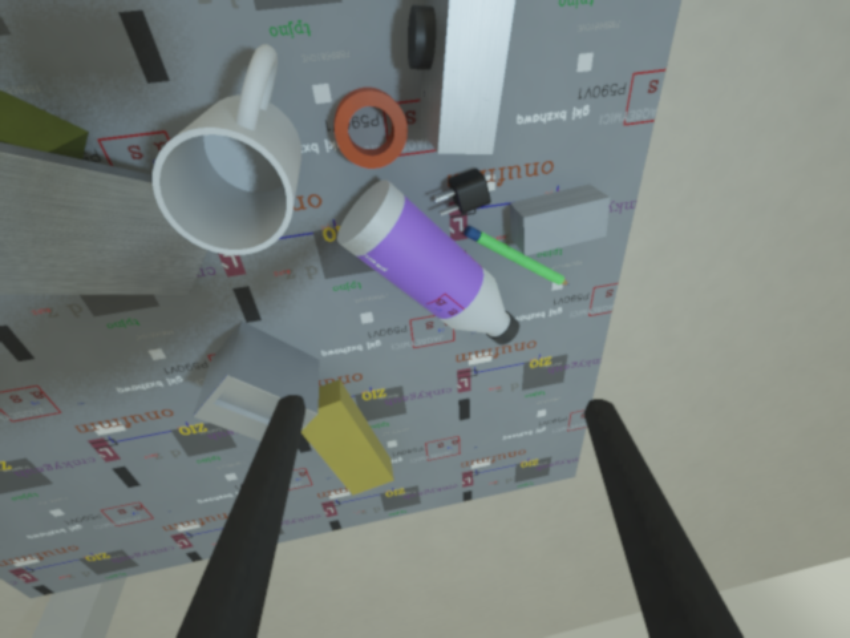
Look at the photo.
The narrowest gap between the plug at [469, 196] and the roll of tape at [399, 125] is 4.2 centimetres.
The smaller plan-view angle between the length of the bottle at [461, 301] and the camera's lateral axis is 46°.
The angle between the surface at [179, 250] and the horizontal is 36°.
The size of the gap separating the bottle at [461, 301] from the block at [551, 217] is 3.2 centimetres.
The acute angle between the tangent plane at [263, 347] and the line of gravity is 0°.
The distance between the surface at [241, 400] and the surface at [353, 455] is 16.3 centimetres.
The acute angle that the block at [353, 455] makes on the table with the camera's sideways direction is 72°.
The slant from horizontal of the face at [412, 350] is 0°.
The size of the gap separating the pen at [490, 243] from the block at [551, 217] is 0.6 centimetres.
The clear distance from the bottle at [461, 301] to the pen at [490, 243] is 1.3 centimetres.
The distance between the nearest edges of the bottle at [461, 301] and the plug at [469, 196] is 0.8 centimetres.
